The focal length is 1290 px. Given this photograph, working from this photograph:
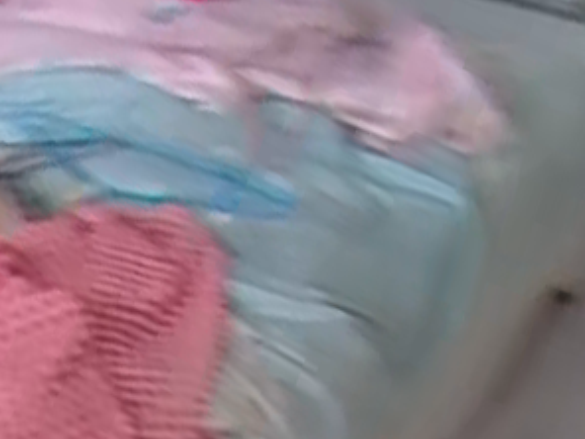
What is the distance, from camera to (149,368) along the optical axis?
45.69 inches

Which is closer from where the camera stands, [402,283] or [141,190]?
[402,283]

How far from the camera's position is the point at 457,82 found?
156.4 cm

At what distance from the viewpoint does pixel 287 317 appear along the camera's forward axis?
1275 millimetres

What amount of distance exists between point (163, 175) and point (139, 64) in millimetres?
193

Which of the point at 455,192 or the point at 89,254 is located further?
the point at 455,192

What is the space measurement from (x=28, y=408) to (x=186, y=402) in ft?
0.454

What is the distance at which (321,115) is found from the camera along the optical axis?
1.565 m

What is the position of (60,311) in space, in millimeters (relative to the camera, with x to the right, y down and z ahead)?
(-205, 81, 1146)

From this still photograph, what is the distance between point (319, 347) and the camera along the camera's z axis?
1258mm

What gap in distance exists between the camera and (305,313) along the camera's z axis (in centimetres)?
128.6

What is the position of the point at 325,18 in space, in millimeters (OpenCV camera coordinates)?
(45, -275, 1780)

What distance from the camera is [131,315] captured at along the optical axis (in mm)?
1204

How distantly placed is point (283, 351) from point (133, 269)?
0.546 feet

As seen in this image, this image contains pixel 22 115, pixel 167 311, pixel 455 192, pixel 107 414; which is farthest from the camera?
pixel 22 115

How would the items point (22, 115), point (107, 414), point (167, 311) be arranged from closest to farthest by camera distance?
point (107, 414) → point (167, 311) → point (22, 115)

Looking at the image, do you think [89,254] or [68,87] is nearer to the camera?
[89,254]

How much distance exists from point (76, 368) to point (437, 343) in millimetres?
359

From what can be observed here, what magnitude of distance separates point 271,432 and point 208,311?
13.8 centimetres

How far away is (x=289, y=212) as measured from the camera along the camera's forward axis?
1.397 metres

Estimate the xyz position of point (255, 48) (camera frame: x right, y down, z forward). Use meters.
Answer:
(-0.047, -0.219, 1.663)

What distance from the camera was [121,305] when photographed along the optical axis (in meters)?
1.213

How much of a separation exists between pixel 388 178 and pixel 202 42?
334 millimetres
